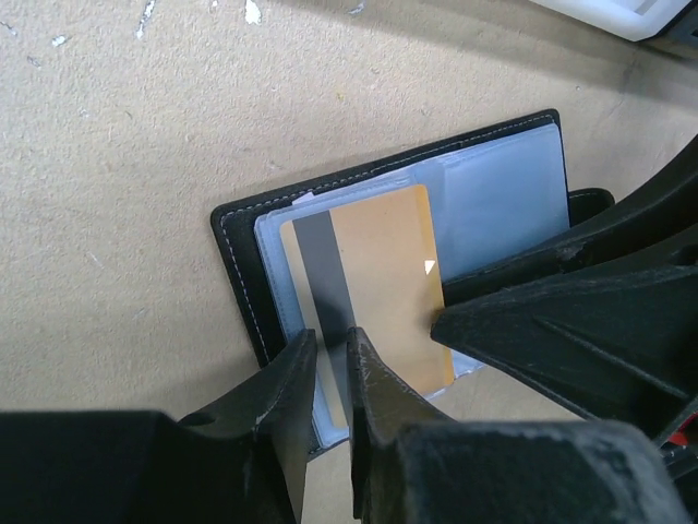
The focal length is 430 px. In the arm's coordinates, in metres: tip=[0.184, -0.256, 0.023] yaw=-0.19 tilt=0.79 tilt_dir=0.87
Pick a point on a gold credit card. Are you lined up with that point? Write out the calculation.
Gold credit card: at (362, 257)
Going straight down, the gripper lands at: (328, 334)
Gap right in the picture ≈ 0.012 m
Gap up in the picture ≈ 0.027 m
Picture right, in the arm's axes = (cos(yaw), sin(yaw)) = (cos(-0.19), sin(-0.19)) = (0.982, -0.189)
Picture up, in the arm's axes = (-sin(yaw), cos(yaw)) = (0.189, 0.982)
Move = gap right * picture right + gap up * picture up = 0.012 * (0.982, -0.189) + 0.027 * (0.189, 0.982) = (0.017, 0.024) m
Target = tip + move = (0.184, -0.256) + (0.017, 0.024) = (0.201, -0.232) m
Length of the move = sqrt(0.017^2 + 0.024^2) = 0.029 m
Lined up (within 0.02 m)? 0.029 >= 0.02, so no
